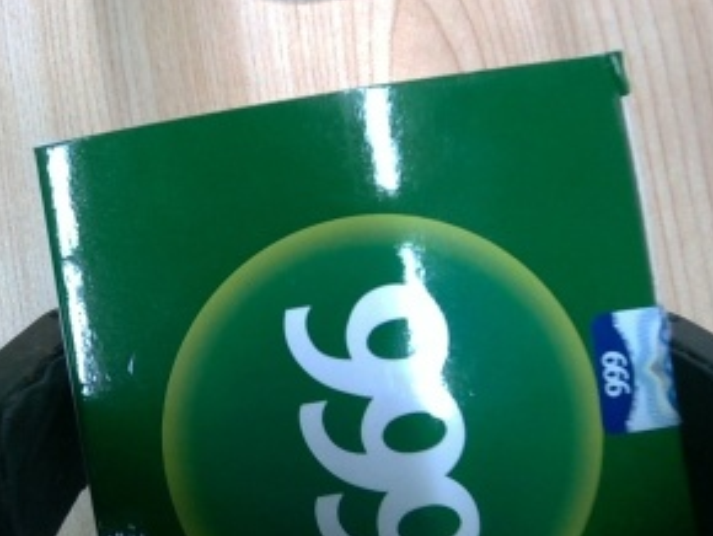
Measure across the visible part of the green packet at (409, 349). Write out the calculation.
Real span ~ 7.0 cm
Endpoints: (76, 397), (660, 314)
Apparent span = sqrt((660 - 76)**2 + (397 - 314)**2) = 590 px
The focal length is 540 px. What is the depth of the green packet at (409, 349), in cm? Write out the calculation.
Depth = focal length * real span / apparent span = 540 * 7.0 / 590 = 6.4 cm
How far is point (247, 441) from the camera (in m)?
0.065
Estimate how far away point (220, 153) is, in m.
0.066
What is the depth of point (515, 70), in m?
0.066
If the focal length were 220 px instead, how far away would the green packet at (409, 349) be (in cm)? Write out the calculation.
Depth = focal length * real span / apparent span = 220 * 7.0 / 590 = 2.6 cm
